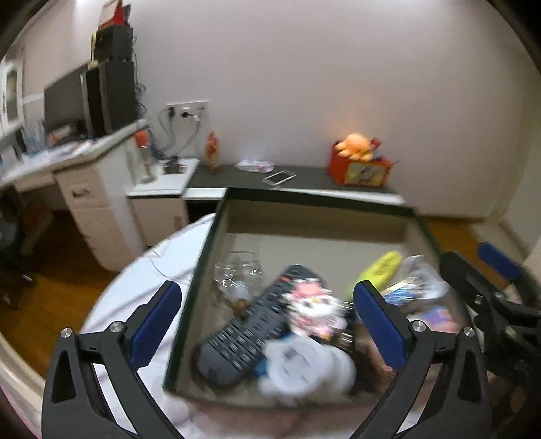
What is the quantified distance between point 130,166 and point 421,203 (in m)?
2.156

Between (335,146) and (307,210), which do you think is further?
(335,146)

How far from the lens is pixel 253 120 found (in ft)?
3.407

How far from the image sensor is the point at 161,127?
99.5cm

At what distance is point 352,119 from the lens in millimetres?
1047

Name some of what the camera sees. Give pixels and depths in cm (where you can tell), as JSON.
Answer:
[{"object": "yellow highlighter", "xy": [380, 270], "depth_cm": 21.5}, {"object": "dark-rimmed cardboard box", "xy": [200, 266], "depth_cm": 16.5}, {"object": "black remote", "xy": [243, 334], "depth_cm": 15.4}, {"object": "clear glass", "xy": [236, 270]}]

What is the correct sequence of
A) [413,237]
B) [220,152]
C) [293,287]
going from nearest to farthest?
[293,287] < [413,237] < [220,152]

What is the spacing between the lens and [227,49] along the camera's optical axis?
2.538ft

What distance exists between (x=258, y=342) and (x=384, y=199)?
1096 mm

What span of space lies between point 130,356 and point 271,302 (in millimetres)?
141

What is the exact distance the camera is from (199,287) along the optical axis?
0.161 meters

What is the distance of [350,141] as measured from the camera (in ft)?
3.184

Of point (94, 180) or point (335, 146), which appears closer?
point (94, 180)

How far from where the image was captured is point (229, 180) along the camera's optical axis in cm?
102.9

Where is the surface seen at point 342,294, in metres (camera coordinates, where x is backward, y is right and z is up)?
(-0.206, 0.084, -0.079)

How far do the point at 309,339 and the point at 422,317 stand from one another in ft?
0.454

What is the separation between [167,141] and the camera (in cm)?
105.6

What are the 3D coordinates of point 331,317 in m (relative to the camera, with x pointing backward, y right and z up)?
(-0.147, 0.053, -0.076)
